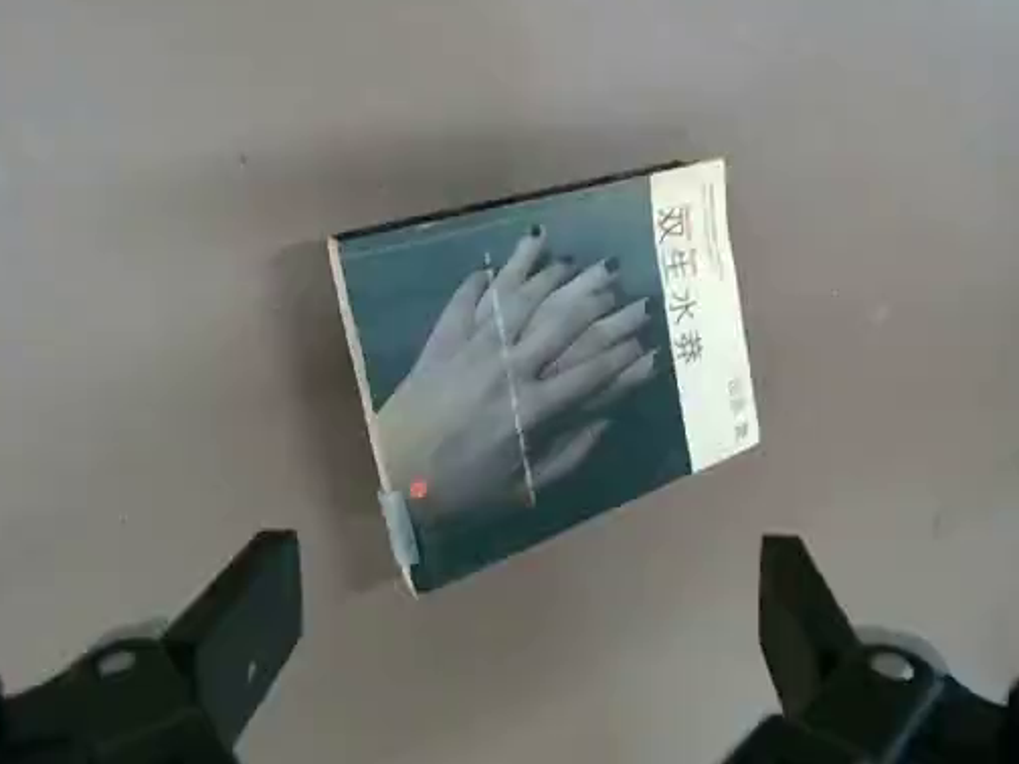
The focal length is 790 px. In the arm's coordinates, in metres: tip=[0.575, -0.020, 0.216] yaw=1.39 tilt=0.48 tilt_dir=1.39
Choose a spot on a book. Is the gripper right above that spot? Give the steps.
Book: at (546, 340)
Spot straight below the gripper: (334, 350)
Offset right in the picture: about 0.095 m
Offset up in the picture: about 0.000 m
Picture right, in the arm's axes = (cos(yaw), sin(yaw)) = (cos(1.39), sin(1.39)) = (0.180, 0.984)
Picture up, in the arm's axes = (-sin(yaw), cos(yaw)) = (-0.984, 0.180)
Move = offset right * picture right + offset up * picture up = 0.095 * (0.180, 0.984) + 0.000 * (-0.984, 0.180) = (0.017, 0.093) m
Goal = tip + move = (0.575, -0.020) + (0.017, 0.093) = (0.592, 0.073) m
Distance to move = sqrt(0.017^2 + 0.093^2) = 0.095 m
Lined up (within 0.02 m)? 0.095 >= 0.02, so no
